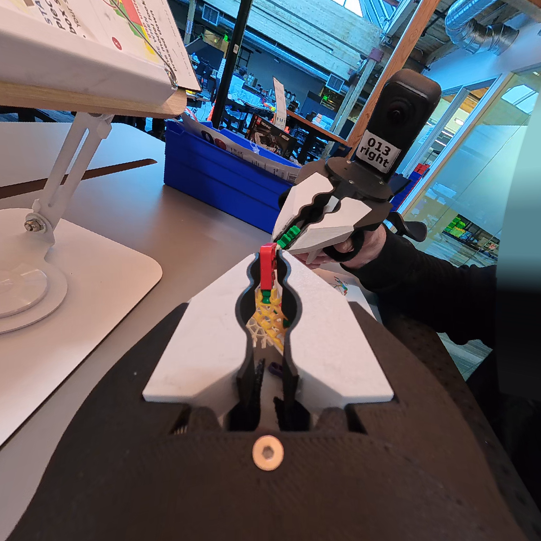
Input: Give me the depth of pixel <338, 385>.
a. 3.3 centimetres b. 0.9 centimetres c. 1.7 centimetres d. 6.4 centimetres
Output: d
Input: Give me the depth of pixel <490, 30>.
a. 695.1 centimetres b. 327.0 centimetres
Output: b
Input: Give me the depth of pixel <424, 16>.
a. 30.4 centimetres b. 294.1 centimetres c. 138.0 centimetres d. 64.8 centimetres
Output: b
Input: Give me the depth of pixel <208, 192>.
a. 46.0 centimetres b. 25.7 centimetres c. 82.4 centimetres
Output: a
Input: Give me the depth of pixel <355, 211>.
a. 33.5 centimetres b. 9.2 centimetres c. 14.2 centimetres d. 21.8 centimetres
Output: d
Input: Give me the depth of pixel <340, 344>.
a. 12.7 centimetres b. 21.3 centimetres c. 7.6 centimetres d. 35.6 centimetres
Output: c
